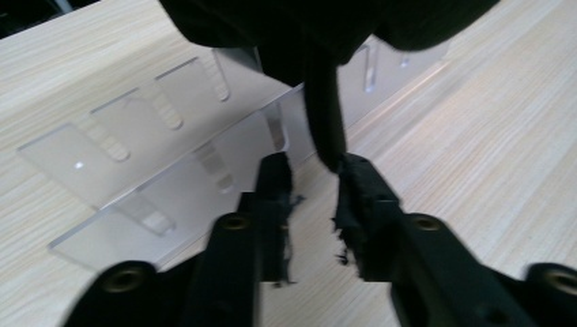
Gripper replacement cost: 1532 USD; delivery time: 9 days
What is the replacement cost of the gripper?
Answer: 1532 USD
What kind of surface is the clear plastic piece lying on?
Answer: It is lying on a light surface with a wood-grain pattern.
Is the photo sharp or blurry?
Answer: Somewhat blurry
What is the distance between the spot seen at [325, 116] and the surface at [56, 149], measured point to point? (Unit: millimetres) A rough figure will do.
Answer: 140
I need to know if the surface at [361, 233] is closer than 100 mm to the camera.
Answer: Yep
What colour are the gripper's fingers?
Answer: Black
